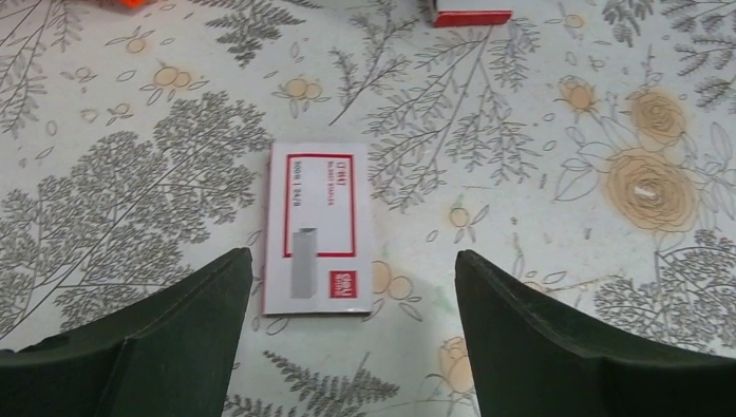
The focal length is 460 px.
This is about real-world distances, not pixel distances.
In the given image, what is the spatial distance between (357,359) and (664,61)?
0.212 meters

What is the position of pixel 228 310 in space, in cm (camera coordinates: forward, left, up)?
(12.4, 3.8, -2.8)

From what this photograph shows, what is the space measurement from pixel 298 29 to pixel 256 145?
6.8cm

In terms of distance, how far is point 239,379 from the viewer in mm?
159

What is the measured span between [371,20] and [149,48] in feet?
0.353

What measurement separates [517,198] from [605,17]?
124 mm

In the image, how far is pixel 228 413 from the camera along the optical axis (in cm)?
15.5

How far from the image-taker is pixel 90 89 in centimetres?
19.9

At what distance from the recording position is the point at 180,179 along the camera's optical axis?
18.6 cm

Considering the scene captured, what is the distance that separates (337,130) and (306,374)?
0.101m

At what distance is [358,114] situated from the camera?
0.204m

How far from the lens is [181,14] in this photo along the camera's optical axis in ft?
0.718

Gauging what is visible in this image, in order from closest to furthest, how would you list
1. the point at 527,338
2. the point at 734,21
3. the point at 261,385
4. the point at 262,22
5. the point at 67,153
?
the point at 527,338 < the point at 261,385 < the point at 67,153 < the point at 262,22 < the point at 734,21

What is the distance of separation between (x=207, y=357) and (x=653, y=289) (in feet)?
0.560

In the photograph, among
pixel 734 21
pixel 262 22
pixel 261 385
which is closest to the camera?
pixel 261 385

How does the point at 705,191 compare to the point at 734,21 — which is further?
the point at 734,21

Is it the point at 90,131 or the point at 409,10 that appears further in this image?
the point at 409,10

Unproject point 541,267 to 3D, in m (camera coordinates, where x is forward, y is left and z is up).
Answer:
(0.183, -0.069, -0.024)

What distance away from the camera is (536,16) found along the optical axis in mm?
236

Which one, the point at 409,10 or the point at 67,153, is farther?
the point at 409,10

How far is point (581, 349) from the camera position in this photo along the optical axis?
7.0cm

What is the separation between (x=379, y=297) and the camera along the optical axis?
174 millimetres

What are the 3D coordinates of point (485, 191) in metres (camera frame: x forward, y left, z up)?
(0.194, -0.050, 0.007)
